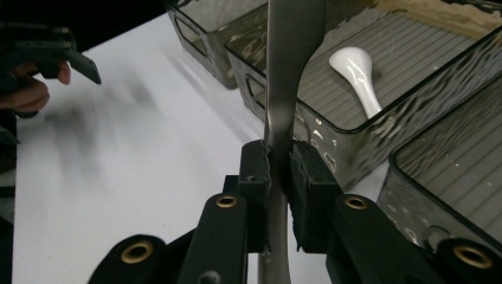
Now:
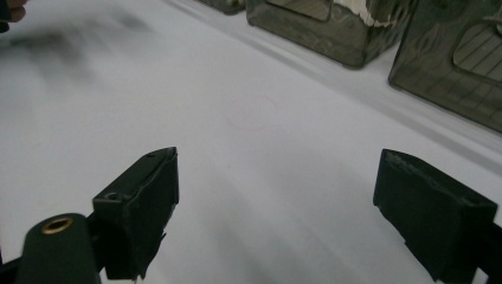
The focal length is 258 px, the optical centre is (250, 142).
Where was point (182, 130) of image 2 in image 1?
hidden
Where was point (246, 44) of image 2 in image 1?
[238, 138]
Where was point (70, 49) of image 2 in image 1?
[86, 130]
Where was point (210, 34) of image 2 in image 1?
[206, 119]
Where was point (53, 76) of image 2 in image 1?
[69, 167]
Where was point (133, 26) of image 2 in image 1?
[140, 101]
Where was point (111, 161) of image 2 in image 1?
out of view
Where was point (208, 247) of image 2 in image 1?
out of view
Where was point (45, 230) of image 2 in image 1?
on the gripper
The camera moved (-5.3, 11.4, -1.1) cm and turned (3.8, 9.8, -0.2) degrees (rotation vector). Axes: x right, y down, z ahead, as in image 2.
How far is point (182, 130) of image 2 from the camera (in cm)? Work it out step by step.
In image 1: hidden, so can't triangulate
Estimated depth ≈ 18.9 cm
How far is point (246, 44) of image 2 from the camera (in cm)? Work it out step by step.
In image 1: (238, 138)
Lens distortion: small
With the camera's turn undone = (238, 138) rotated by (-3.8, -9.8, 0.2) degrees = (193, 155)
Parallax in y = 155 − 44 = 111 px
Pixels from centre = 155 − 142 = 13 px
Depth = (focal length × move down − pixels from centre × move ahead) / parallax = (258 × 11.4 − 13 × (-1.1)) / 111 = (2941.2 − (-14.3)) / 111 = 2955.5 / 111 = 26.6 cm
